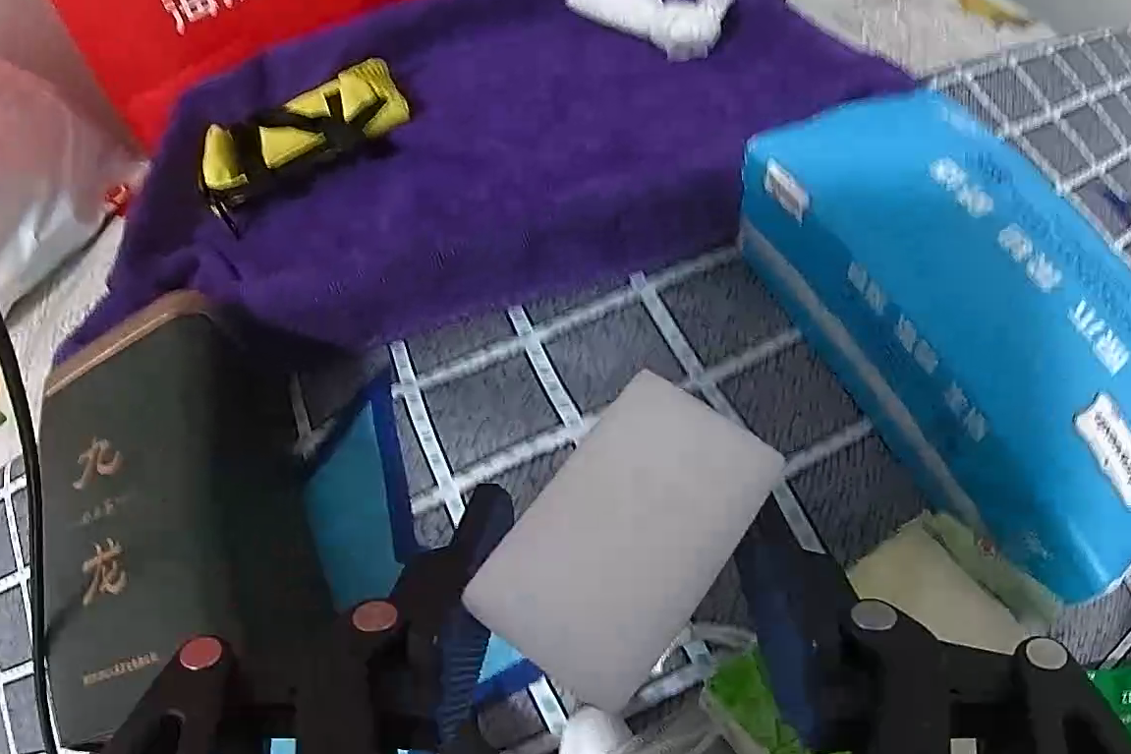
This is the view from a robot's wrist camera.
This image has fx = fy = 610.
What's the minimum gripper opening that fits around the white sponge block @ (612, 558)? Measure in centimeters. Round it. 3 centimeters
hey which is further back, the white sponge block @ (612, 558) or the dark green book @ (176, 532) the dark green book
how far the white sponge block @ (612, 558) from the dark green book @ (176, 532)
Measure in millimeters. 104 millimeters
